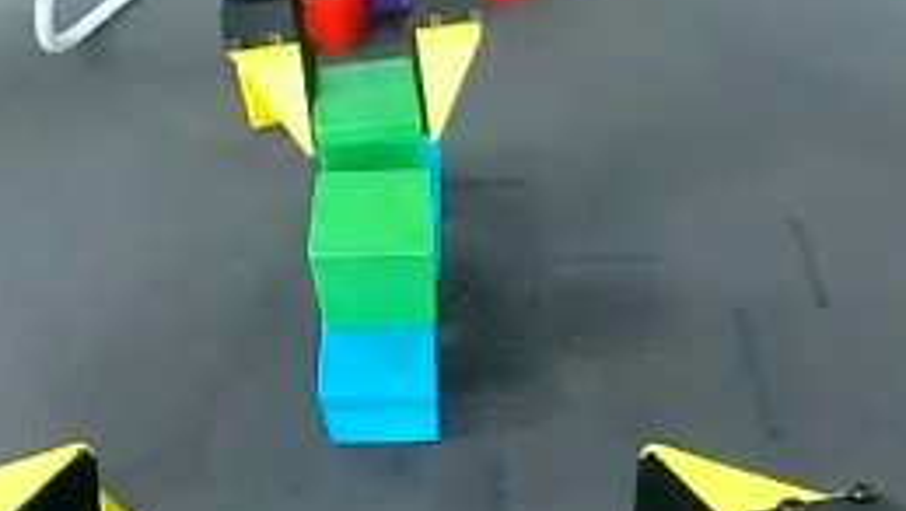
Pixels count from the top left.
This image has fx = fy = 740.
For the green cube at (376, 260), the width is 30 mm.
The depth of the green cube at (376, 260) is 175 mm.
